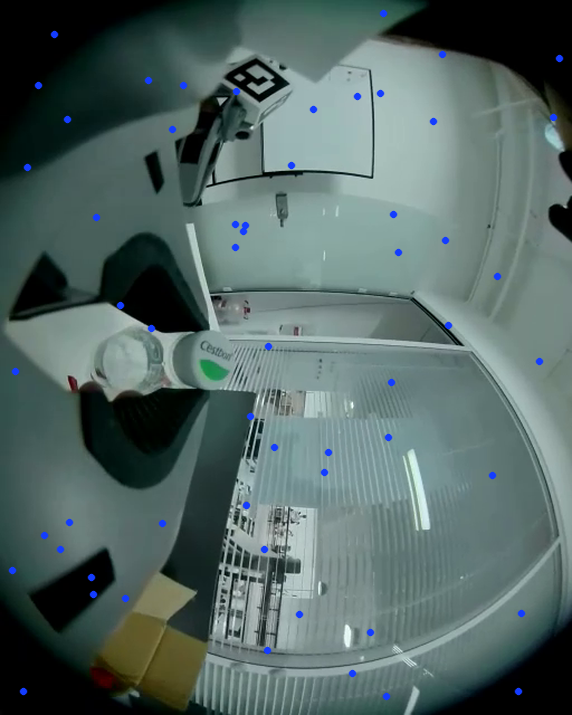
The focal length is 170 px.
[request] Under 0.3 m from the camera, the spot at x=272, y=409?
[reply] No.
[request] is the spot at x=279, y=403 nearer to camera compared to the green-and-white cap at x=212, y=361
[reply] No.
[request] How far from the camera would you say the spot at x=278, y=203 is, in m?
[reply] 0.957
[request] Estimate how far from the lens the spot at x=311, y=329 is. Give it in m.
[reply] 2.190
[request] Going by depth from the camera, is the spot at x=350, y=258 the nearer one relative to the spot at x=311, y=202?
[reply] No.
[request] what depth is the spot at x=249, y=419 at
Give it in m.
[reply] 0.548
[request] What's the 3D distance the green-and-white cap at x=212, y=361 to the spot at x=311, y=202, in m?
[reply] 1.540
